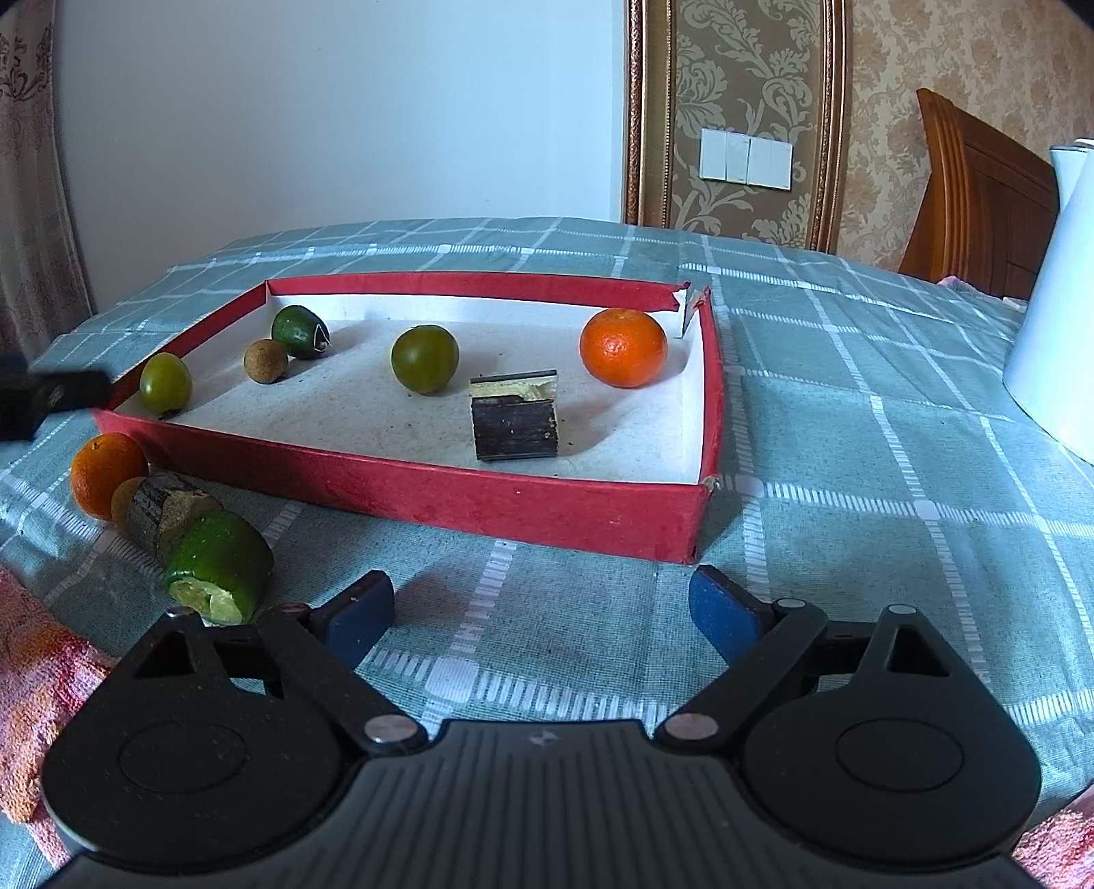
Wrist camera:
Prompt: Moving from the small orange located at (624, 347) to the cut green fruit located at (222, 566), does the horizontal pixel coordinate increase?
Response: No.

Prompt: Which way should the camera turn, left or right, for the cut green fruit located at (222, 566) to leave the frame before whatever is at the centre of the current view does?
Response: Right.

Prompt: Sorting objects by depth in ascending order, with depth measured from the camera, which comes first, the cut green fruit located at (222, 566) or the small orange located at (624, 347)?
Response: The cut green fruit.

